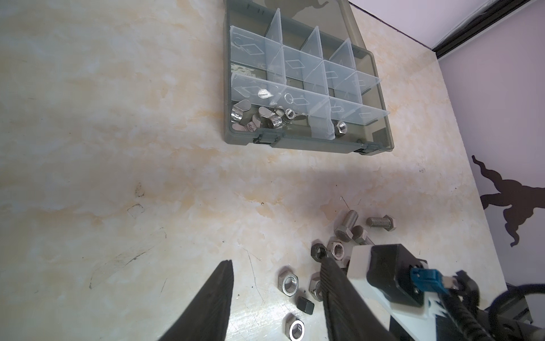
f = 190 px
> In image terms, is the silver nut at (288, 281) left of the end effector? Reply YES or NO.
NO.
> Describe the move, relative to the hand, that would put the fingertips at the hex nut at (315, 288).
Getting the fingertips onto the hex nut at (315, 288) requires moving 5.6 centimeters right, 16.6 centimeters down and 9.5 centimeters forward.
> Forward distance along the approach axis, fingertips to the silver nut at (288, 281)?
Depth-wise, along the approach, the silver nut at (288, 281) lies in front of the fingers by 9.4 centimeters.
